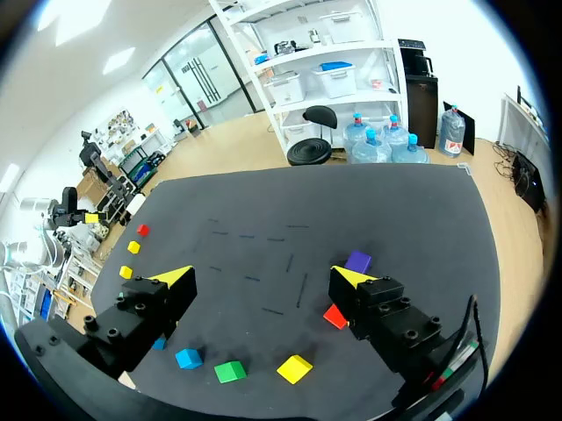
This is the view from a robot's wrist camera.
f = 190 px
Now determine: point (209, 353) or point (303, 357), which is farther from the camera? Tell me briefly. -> Of point (209, 353) and point (303, 357), the one with the larger depth is point (209, 353).
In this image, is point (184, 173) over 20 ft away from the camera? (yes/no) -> No
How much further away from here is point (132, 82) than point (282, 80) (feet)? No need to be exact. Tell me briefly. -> In this image, point (132, 82) is behind point (282, 80) by roughly 5 ft.
